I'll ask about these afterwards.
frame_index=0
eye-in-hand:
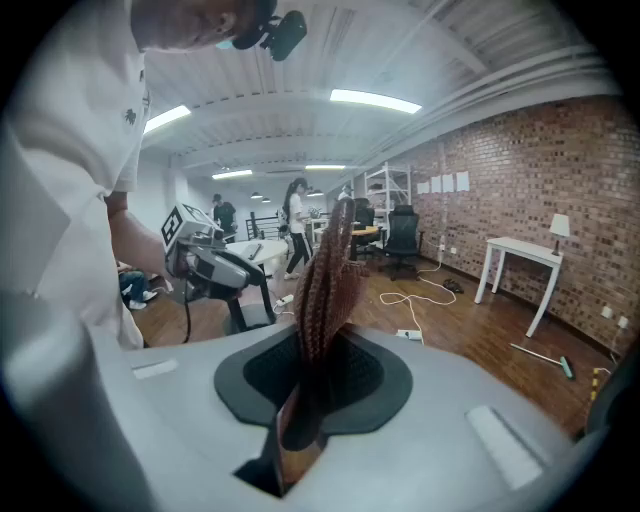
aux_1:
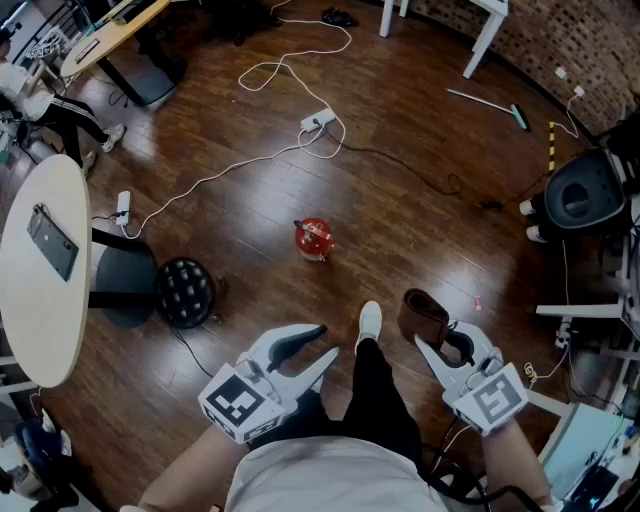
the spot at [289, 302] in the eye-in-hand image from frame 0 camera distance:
161.3 cm
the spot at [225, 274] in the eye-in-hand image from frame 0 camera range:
16.8 cm
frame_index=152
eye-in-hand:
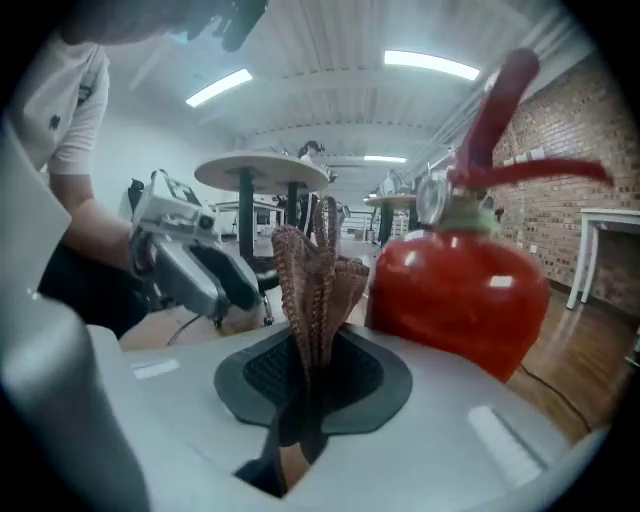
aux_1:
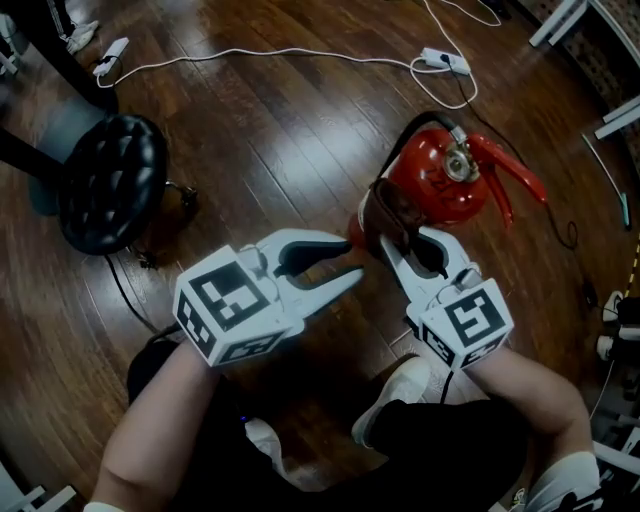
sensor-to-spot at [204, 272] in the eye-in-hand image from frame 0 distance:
16.2 cm
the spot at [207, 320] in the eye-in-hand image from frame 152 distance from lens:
49.8 cm
